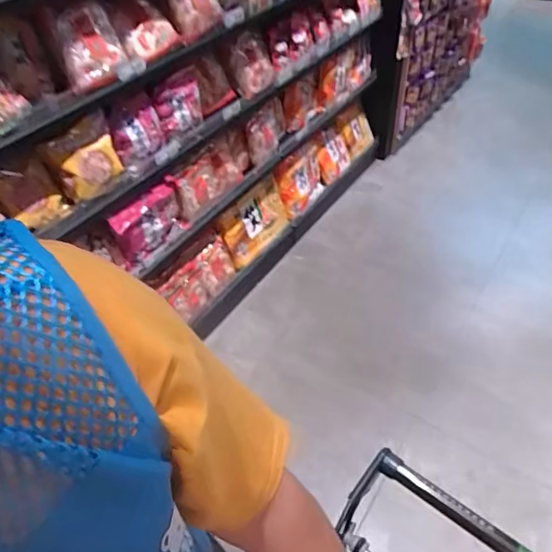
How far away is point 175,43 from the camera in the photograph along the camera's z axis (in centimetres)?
142.9

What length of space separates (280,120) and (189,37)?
0.760 m

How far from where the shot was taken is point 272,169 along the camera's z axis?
83.02 inches

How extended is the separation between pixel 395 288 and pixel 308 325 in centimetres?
42.8

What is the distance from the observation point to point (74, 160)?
50.39 inches

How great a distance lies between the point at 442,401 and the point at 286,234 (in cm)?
104.6

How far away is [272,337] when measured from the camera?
193.4 cm

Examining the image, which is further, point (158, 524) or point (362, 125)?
point (362, 125)

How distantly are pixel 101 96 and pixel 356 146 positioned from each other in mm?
1686

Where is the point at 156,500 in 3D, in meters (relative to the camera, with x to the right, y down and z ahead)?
(-0.066, 0.123, 0.263)

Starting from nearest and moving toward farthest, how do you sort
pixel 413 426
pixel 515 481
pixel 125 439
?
pixel 125 439
pixel 515 481
pixel 413 426

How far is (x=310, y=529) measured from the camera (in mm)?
502

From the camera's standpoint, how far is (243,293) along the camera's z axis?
6.807ft

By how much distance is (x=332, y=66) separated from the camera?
219.2cm

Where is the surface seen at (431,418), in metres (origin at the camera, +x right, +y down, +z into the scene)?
(0.551, 0.504, 1.690)

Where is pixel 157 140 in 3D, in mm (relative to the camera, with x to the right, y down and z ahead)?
(-368, -423, 1486)

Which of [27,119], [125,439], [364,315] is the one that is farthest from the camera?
[364,315]

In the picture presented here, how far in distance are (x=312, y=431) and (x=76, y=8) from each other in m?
1.506

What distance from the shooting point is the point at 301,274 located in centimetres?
227.1

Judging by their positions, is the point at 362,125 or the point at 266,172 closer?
the point at 266,172

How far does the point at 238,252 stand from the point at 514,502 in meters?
1.347

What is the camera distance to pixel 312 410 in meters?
1.790

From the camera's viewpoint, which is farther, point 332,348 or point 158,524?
point 332,348
